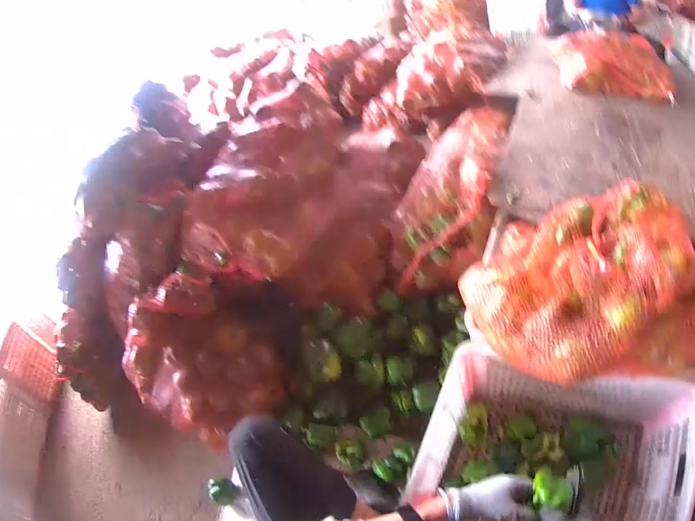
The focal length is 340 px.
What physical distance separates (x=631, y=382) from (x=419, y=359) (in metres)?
0.56

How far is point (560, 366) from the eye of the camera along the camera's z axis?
1.367 feet

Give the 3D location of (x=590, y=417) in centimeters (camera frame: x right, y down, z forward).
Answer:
(57.1, 38.9, 59.8)

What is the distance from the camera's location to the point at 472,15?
7.622 ft

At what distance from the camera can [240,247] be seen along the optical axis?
1.01 meters

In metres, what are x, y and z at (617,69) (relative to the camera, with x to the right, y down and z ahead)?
(0.855, -0.671, 0.723)

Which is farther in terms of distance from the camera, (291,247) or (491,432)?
(291,247)

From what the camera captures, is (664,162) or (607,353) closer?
(607,353)

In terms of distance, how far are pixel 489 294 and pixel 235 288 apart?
2.614 ft

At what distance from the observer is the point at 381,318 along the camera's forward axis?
3.212 feet

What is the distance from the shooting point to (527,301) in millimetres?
459

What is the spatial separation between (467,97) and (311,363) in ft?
4.05

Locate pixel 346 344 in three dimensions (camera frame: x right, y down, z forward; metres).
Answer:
(-0.006, 0.241, 0.959)

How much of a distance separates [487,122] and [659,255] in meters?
0.93

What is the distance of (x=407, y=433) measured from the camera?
2.676 ft

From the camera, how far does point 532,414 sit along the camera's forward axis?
26.83 inches

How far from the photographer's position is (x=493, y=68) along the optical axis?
4.044 feet

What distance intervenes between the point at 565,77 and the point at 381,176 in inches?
31.05

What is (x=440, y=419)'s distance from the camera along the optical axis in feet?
1.78

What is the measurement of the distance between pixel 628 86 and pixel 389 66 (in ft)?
4.61
